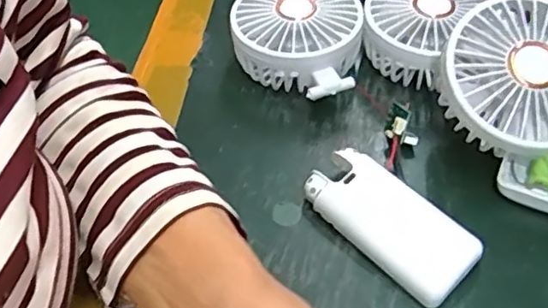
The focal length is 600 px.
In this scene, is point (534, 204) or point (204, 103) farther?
point (204, 103)

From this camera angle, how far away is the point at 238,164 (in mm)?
369

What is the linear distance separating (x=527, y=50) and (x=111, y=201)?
228mm

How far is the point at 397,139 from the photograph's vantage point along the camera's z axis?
35.4 centimetres

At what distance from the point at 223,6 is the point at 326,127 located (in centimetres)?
14.3

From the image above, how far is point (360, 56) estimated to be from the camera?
0.415 meters

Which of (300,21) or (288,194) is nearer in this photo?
(288,194)

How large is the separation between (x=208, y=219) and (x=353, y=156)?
0.370 feet

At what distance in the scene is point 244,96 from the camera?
15.97 inches

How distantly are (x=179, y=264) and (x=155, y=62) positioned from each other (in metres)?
0.209

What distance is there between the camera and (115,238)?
273 millimetres

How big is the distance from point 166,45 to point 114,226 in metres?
0.199

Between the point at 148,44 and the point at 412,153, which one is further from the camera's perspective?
the point at 148,44

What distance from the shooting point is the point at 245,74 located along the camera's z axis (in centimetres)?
41.1

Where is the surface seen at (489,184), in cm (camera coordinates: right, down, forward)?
(12.1, 1.6, 34.4)

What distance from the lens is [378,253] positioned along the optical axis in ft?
1.033

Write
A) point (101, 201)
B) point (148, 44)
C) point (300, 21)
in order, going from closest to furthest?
point (101, 201)
point (300, 21)
point (148, 44)

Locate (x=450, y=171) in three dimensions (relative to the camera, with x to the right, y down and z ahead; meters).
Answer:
(0.103, 0.009, 0.354)

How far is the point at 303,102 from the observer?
0.398 metres

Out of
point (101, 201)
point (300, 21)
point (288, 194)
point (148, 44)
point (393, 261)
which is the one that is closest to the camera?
point (101, 201)

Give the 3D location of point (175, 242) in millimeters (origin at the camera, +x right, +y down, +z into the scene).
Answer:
(-42, 37, 256)

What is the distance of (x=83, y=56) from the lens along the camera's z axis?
323 millimetres
